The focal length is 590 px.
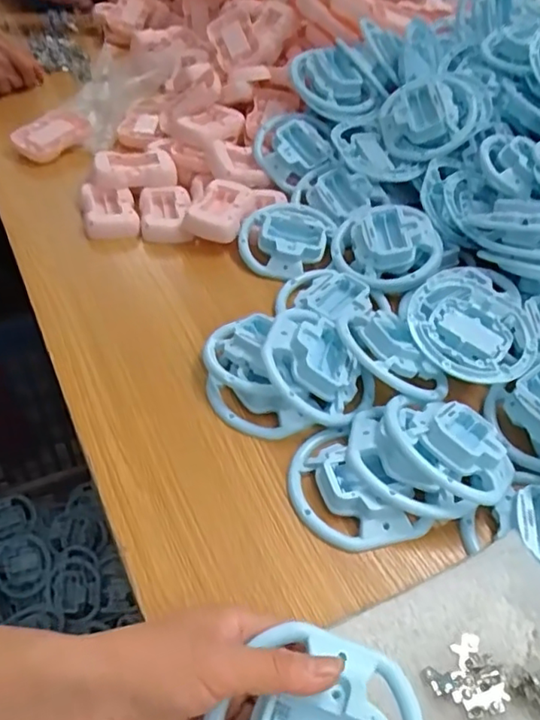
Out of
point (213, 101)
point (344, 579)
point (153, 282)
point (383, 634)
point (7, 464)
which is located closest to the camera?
point (383, 634)

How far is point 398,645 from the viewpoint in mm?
322

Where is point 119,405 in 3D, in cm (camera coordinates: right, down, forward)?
(-11.6, 3.6, 45.5)

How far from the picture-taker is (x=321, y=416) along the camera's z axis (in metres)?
0.428

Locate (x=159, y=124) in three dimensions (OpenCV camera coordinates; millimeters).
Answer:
(-133, -281, 731)

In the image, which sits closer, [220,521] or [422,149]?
[220,521]

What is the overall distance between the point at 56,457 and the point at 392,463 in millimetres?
934

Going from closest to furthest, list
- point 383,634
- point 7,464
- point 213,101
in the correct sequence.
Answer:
point 383,634, point 213,101, point 7,464

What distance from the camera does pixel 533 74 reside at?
2.098 ft

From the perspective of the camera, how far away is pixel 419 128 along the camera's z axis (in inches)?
24.72

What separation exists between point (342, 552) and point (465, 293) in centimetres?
24.9

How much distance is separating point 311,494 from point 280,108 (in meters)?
0.494

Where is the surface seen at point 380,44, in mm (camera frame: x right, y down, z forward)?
(127, -359, 700)

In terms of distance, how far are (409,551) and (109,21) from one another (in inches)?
39.37

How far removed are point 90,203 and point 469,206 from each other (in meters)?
0.386

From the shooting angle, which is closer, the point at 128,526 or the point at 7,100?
the point at 128,526

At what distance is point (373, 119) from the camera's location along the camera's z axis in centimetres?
69.0

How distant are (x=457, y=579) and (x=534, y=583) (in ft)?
0.154

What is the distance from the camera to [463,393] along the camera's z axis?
486 millimetres

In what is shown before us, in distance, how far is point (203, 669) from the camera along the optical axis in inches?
9.62

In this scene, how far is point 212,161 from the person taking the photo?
65.6cm

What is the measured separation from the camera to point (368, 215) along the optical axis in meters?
0.579

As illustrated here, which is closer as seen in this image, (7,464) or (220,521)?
(220,521)
